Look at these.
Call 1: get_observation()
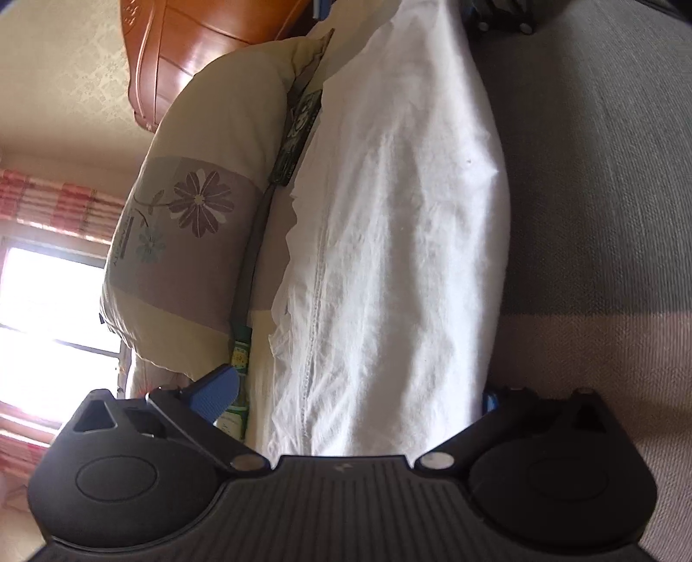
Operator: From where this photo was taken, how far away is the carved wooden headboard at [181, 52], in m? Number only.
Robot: 0.774
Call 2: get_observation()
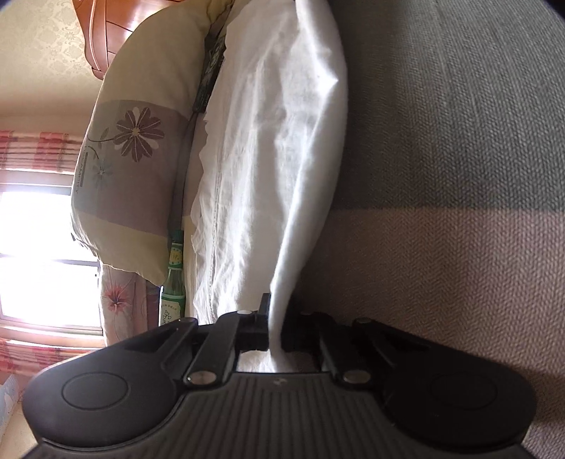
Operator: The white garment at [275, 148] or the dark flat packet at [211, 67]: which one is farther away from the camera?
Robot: dark flat packet
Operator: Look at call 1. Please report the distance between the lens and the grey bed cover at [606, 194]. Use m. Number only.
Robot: 0.090
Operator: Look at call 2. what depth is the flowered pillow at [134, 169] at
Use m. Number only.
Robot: 0.423
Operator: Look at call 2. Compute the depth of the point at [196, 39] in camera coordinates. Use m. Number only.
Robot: 0.405
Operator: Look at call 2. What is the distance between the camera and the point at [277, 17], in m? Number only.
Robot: 0.175
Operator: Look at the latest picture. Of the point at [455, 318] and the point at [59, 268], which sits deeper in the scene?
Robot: point at [59, 268]
